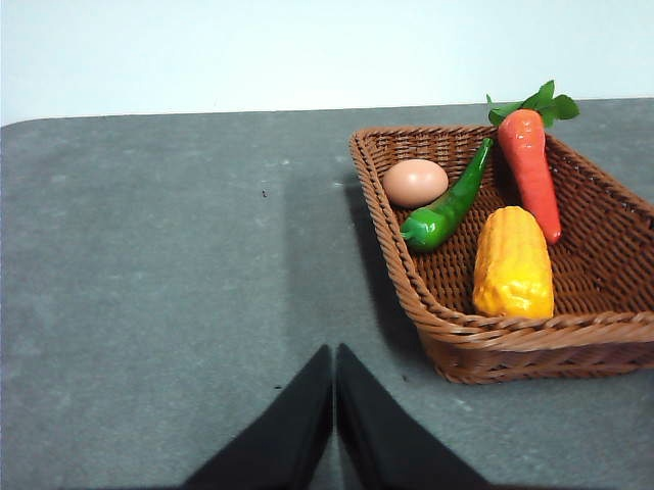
Operator: How far does pixel (577, 449) sit from the carrot near (533, 168)?
Robot: 24.8 centimeters.
Operator: The brown wicker basket near (404, 256) further away than the carrot near (533, 168)?
Robot: No.
Operator: Where along the depth axis is the yellow-orange corn near (513, 263), counting from the camera?
Robot: 27.5 centimeters.
Operator: Tell me which of pixel (572, 354) and the green pepper near (450, 204) sits nearer to the lens.
Robot: Pixel (572, 354).
